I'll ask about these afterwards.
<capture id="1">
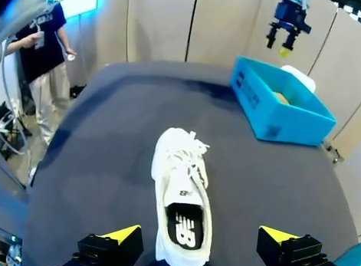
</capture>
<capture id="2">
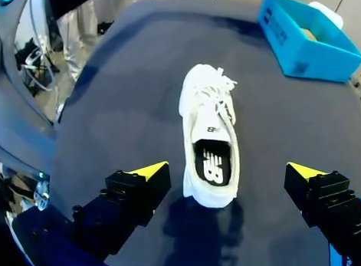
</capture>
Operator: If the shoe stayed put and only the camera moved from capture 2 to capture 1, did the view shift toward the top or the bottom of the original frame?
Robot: the top
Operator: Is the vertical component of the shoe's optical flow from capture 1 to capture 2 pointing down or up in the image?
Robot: up
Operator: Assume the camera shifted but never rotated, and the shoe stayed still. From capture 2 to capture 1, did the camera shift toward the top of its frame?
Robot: yes
